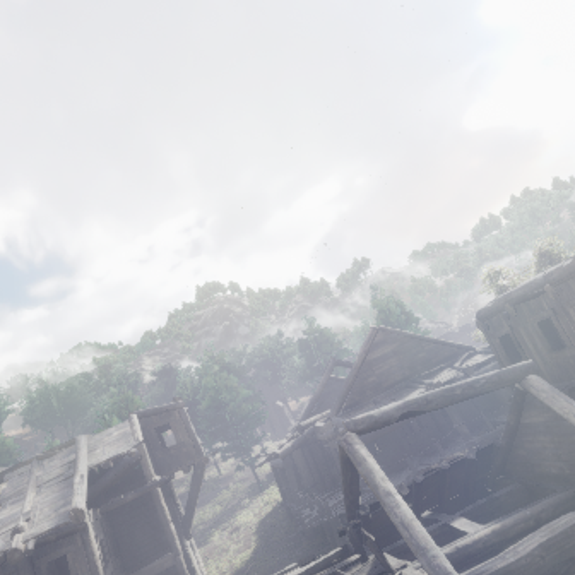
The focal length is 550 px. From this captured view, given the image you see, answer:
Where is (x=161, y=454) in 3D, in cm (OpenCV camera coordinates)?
(-596, 745, 2672)

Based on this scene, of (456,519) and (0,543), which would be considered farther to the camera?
(0,543)

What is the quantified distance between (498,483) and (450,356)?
494 inches

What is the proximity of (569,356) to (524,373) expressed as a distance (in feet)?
9.42

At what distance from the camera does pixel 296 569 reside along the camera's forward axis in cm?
1876

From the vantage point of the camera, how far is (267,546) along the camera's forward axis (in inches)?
1279

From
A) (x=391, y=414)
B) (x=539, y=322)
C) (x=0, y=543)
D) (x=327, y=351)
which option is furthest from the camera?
(x=327, y=351)

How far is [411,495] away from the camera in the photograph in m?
17.1

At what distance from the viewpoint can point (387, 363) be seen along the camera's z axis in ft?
96.5

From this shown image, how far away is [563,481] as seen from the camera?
1476 centimetres

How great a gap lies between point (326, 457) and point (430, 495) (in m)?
14.4

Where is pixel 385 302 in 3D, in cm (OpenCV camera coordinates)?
(816, 83, 4840)

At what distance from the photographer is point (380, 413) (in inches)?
571

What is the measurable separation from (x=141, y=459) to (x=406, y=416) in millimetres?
13941

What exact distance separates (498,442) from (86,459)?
16.4 metres

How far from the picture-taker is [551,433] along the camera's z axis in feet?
47.7

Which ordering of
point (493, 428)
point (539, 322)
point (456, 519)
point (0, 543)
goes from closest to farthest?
point (456, 519) → point (539, 322) → point (0, 543) → point (493, 428)

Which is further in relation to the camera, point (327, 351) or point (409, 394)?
point (327, 351)

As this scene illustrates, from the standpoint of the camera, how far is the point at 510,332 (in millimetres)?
19051

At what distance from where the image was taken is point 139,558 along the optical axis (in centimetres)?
2544

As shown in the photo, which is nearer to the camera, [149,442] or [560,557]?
[560,557]

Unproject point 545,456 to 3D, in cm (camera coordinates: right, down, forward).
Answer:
(634, 401, 1518)

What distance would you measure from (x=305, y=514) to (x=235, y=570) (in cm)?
674
